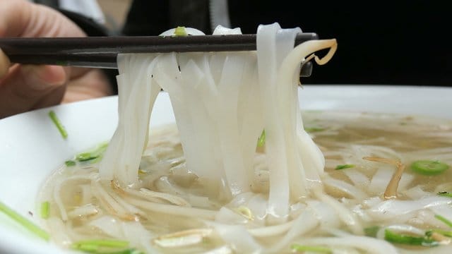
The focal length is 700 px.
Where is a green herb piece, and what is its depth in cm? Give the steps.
Position in the image: (409, 239)
Edge pixels: (384, 235), (438, 243)
Span in the image = √((438 - 384)² + (243 - 235)²) = 55 px
Actual span ≈ 1.5 cm
Distance = focal length · actual span / span in the image = 700 · 1.5 / 55 = 19.1 cm
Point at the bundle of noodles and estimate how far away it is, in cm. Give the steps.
Position in the image: (224, 116)
Edge pixels: (119, 108), (301, 121)
Span in the image = √((301 - 119)² + (121 - 108)²) = 182 px
Actual span ≈ 5.9 cm
Distance = focal length · actual span / span in the image = 700 · 5.9 / 182 = 22.7 cm
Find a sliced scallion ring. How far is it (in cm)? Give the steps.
Position in the image: (429, 167)
Edge pixels: (410, 166), (448, 167)
Span in the image = √((448 - 410)² + (167 - 166)²) = 38 px
Actual span ≈ 1.4 cm
Distance = focal length · actual span / span in the image = 700 · 1.4 / 38 = 25.8 cm
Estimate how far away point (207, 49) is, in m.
0.22
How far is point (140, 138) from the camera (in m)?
0.24
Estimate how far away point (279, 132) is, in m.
0.22
